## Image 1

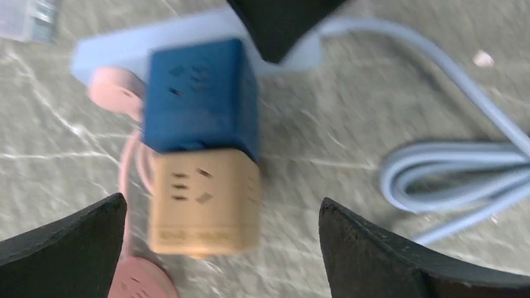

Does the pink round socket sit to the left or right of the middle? Left
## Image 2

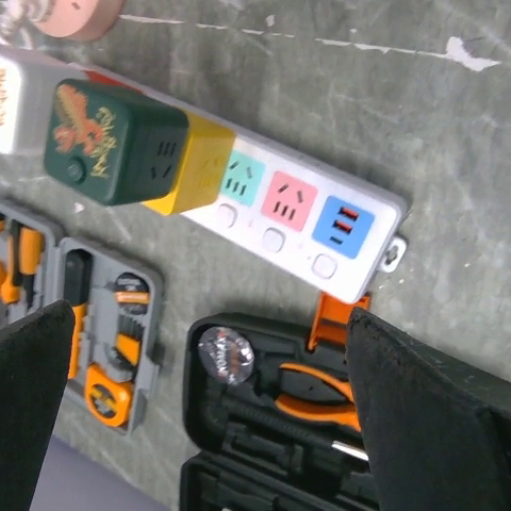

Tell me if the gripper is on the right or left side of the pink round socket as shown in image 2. Right
